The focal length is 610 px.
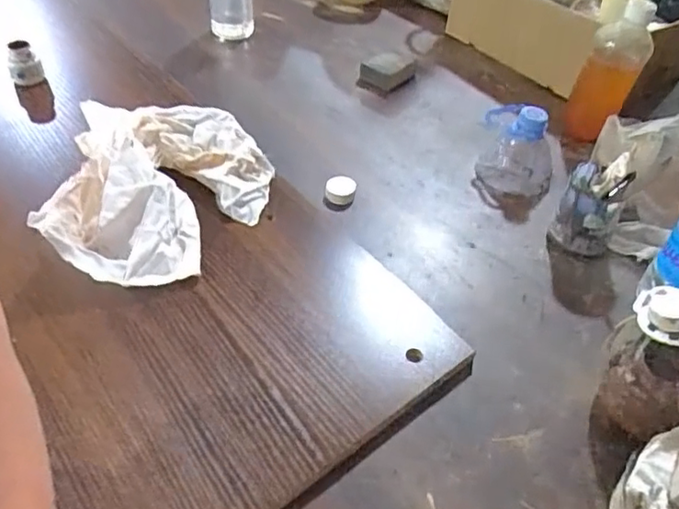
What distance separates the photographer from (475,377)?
1.713 feet

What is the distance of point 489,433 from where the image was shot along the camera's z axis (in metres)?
0.49

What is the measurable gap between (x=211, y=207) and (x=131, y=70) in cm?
31.6

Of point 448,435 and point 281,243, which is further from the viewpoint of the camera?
point 281,243

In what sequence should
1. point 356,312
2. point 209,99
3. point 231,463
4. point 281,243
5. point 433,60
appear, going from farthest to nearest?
point 433,60
point 209,99
point 281,243
point 356,312
point 231,463

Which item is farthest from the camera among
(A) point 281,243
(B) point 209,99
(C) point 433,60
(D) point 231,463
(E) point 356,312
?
(C) point 433,60

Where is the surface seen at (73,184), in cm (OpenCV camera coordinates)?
(-24.6, -6.5, 56.6)

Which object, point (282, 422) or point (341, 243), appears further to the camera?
point (341, 243)

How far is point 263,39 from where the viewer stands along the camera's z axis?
2.853 ft

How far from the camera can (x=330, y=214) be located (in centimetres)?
65.1

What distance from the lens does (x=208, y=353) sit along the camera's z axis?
1.675ft

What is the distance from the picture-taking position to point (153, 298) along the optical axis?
54.4 cm

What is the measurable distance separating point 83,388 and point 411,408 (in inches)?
10.05

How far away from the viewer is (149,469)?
0.44 metres

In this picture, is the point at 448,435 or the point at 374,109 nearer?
the point at 448,435

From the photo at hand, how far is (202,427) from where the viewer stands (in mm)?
465

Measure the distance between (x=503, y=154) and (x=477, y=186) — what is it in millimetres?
52

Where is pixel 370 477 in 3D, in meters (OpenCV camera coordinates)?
(0.024, 0.166, 0.463)

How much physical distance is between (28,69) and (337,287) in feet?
1.62

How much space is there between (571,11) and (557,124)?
0.17 meters

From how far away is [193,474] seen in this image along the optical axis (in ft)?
1.45

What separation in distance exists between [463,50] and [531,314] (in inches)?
19.76

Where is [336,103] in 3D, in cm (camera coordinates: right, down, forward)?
(-0.4, -20.0, 79.4)
